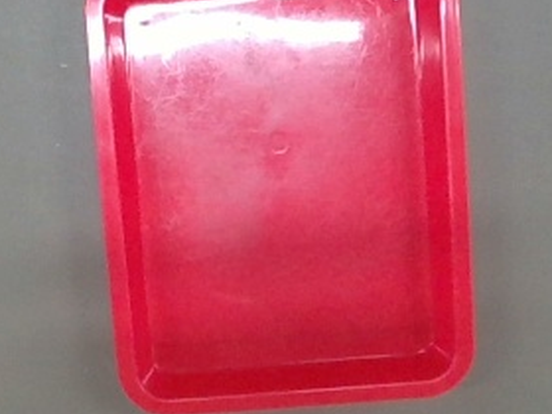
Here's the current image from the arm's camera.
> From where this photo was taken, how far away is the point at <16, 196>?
22.4 in
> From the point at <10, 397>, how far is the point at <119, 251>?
6.1 in
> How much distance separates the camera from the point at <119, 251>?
21.6 in
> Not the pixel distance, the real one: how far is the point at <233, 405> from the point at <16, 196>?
8.9 in
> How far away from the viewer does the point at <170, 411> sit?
22.3 in
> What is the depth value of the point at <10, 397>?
23.2 in
